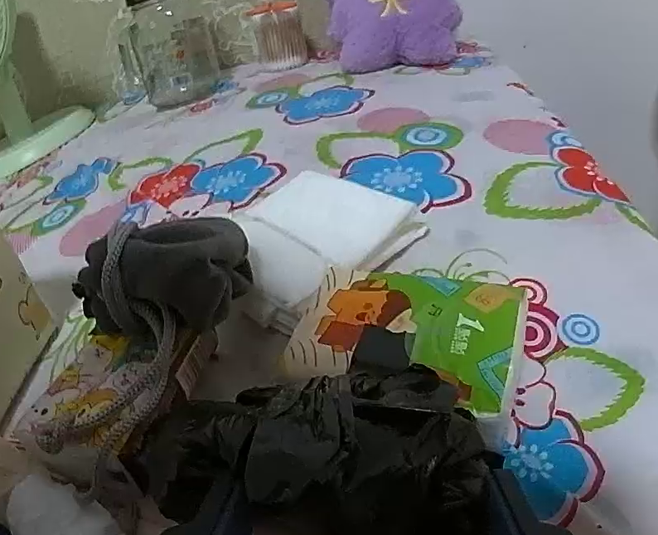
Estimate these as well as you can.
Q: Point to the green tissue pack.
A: (453, 339)
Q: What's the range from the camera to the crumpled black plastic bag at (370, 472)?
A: I'd say 10.1 centimetres.
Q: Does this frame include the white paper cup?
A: no
